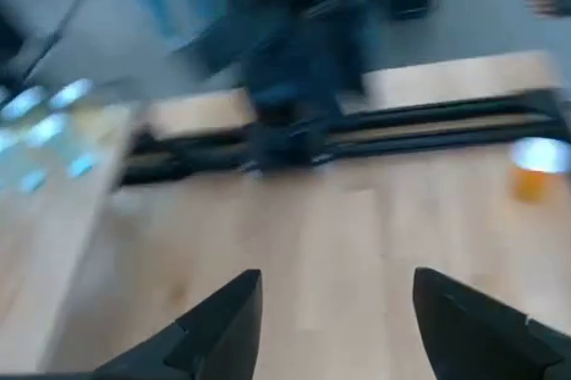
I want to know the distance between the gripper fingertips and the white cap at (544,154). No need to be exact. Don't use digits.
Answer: seventeen inches
